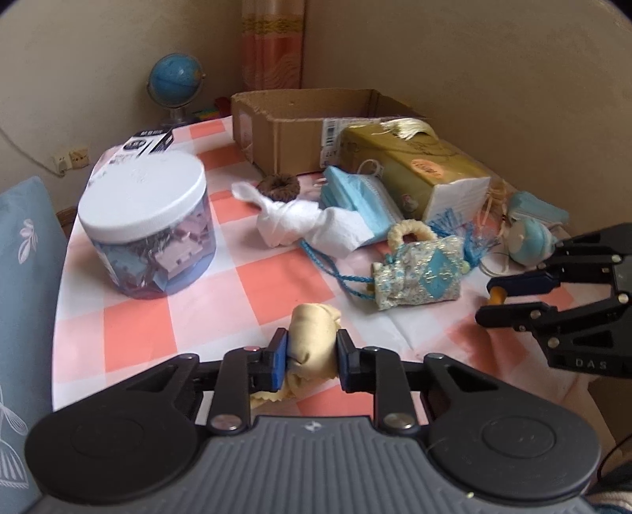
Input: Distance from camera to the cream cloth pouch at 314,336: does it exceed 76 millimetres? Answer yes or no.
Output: yes
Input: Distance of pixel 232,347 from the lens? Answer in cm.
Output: 17.2
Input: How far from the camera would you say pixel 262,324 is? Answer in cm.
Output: 18.6
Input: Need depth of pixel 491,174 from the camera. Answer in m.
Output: 0.382
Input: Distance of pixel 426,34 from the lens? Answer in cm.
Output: 39.1
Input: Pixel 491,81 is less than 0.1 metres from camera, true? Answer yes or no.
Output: no
